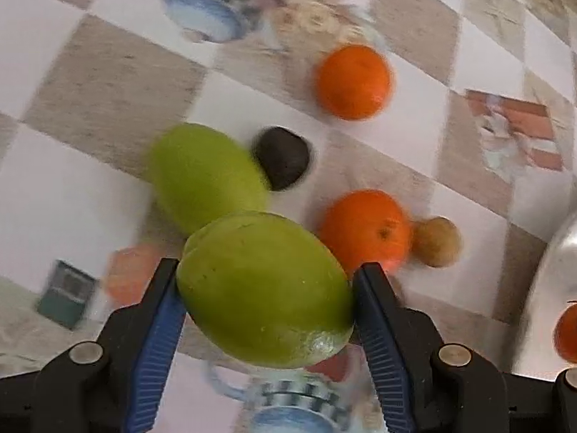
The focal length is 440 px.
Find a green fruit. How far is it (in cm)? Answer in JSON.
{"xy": [263, 288], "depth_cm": 9.7}
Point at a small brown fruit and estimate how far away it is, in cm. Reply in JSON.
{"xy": [437, 243], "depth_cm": 19.6}
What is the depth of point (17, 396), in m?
0.07
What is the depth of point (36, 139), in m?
0.17
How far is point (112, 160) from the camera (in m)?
0.18
